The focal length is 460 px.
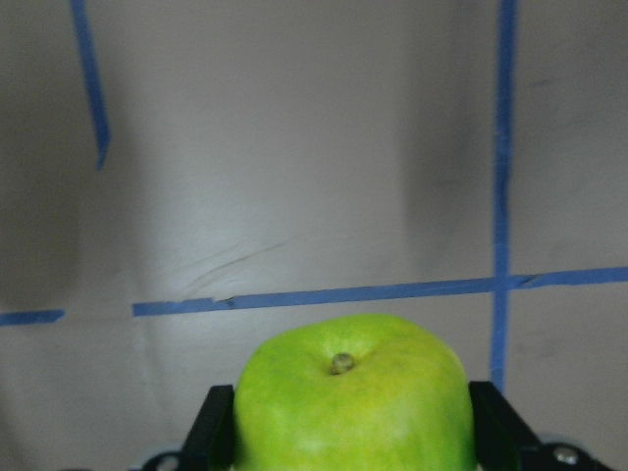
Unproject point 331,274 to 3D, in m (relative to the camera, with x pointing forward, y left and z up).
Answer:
(0.310, -0.010, -0.026)

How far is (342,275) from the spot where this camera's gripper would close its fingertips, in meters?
0.152

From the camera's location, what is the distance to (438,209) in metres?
0.291

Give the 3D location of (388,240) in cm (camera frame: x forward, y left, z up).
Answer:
(30.0, -4.7, -0.4)

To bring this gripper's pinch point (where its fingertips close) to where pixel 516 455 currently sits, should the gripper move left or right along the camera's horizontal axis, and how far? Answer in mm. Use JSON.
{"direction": "right", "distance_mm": 38}

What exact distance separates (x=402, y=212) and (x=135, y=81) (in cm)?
18.7

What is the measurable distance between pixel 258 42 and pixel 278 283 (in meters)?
0.154

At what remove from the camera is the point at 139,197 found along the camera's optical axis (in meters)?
0.306

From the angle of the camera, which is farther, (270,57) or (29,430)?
(29,430)

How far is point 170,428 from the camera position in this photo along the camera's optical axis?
357 mm

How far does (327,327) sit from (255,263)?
15.1 centimetres

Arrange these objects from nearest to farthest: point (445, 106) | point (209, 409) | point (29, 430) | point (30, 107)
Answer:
point (209, 409) < point (445, 106) < point (30, 107) < point (29, 430)

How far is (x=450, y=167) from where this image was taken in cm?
28.3

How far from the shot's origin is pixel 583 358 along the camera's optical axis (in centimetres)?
31.2

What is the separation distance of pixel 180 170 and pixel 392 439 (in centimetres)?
22.7

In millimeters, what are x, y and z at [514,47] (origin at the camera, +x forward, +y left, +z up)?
(261, -114, 108)

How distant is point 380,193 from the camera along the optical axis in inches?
11.48

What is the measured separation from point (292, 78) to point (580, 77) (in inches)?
6.59

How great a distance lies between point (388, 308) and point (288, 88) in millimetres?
159

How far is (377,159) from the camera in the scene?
11.24 inches

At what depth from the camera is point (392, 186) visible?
0.290 m

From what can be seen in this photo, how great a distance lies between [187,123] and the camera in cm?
28.9

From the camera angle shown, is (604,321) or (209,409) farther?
(604,321)

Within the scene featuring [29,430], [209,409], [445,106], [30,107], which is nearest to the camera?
[209,409]

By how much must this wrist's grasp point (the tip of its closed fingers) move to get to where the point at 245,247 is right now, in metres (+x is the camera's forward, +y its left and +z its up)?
(0.149, 0.059, 0.049)

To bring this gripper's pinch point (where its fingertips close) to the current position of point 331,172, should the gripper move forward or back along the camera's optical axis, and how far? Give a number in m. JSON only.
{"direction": "forward", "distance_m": 0.130}

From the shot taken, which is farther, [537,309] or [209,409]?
[537,309]
